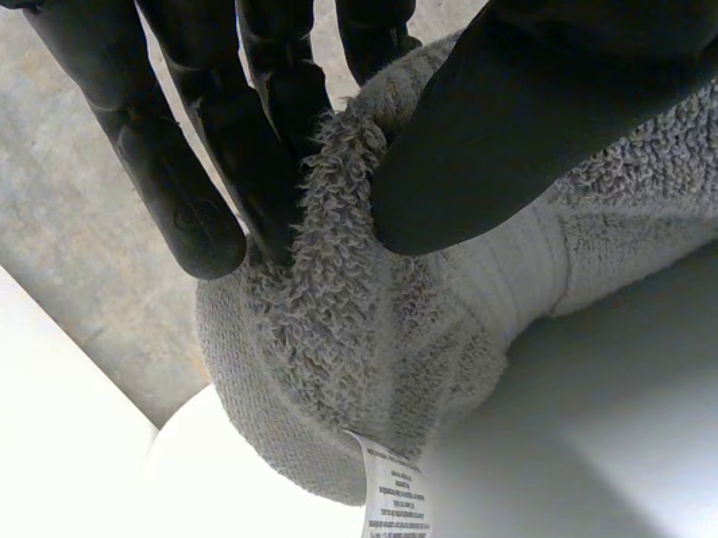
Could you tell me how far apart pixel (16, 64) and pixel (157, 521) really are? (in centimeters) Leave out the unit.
49.4
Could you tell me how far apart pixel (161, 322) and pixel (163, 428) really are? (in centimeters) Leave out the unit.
12.7
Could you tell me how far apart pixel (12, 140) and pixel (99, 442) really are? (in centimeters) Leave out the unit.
34.5
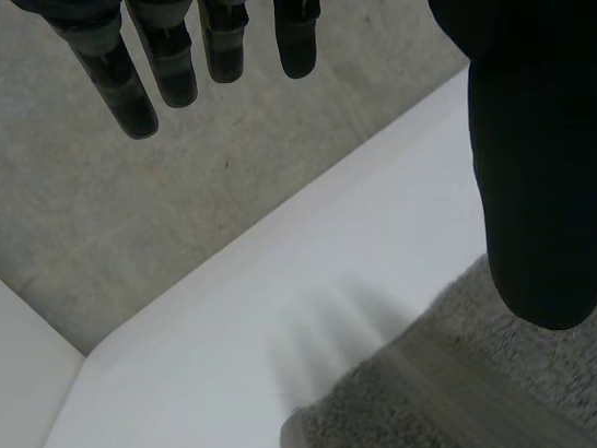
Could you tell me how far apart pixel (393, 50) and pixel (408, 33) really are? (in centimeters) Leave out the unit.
3.8
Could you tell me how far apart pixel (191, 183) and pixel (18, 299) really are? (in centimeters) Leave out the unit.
29.9
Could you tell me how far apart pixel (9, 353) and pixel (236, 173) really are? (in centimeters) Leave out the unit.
38.1
